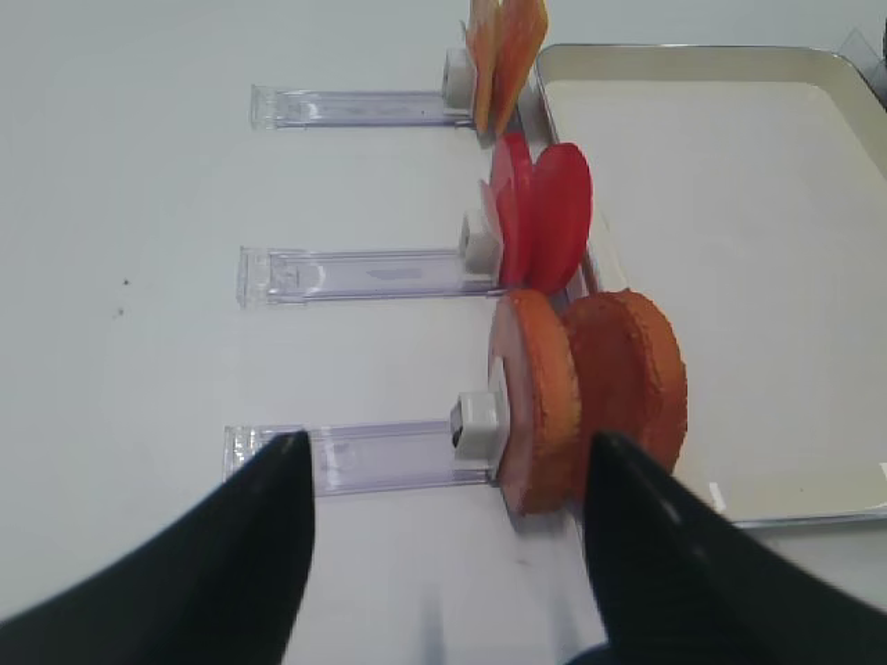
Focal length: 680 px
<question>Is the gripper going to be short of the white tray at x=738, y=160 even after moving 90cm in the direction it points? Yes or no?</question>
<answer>No.</answer>
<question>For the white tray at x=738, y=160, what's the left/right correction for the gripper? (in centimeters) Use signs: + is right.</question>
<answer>21.0</answer>
